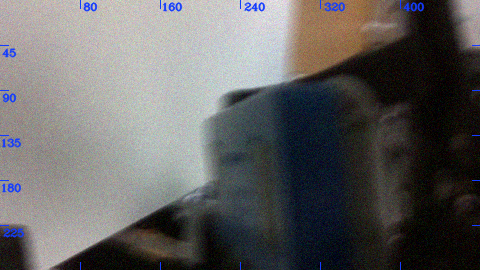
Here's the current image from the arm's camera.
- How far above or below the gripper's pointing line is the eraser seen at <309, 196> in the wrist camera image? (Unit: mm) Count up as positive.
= 22
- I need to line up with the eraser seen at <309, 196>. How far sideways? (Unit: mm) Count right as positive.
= 14
